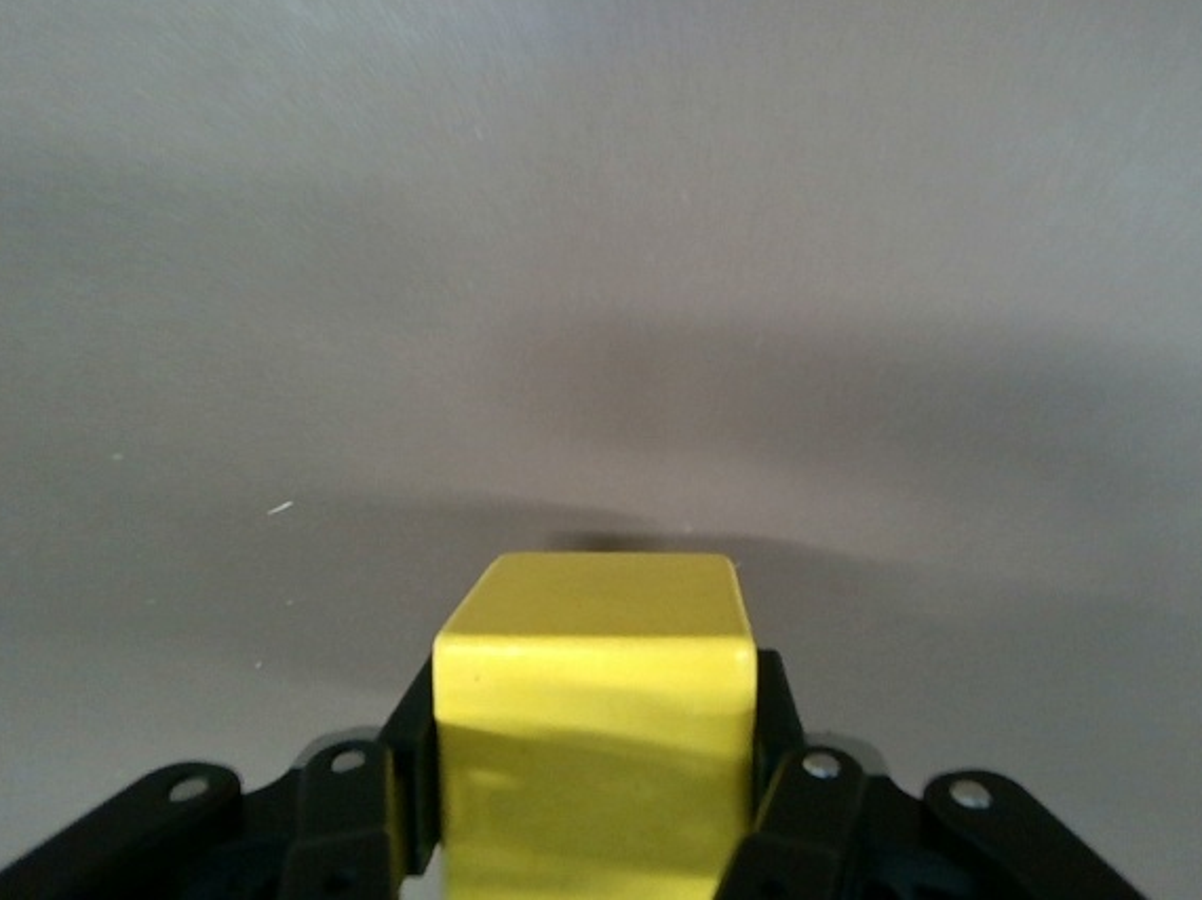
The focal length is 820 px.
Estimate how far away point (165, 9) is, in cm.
16.6
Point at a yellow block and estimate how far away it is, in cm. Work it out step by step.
Pixel: (597, 673)
Edge pixels: (439, 726), (751, 726)
Apparent span = 751 − 439 = 312 px
True span ≈ 5.0 cm
Depth = focal length × true span / apparent span = 820 × 5.0 / 312 = 13.1 cm
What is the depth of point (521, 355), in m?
0.184
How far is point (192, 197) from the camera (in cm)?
17.5
